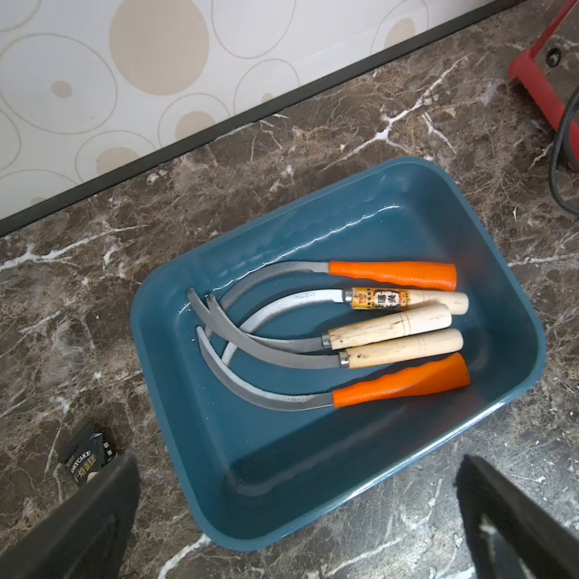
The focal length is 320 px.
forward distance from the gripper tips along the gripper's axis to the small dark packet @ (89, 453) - 0.155 m
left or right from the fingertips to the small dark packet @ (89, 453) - left
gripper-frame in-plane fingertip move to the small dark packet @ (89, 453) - 0.208 m to the left, 0.192 m down
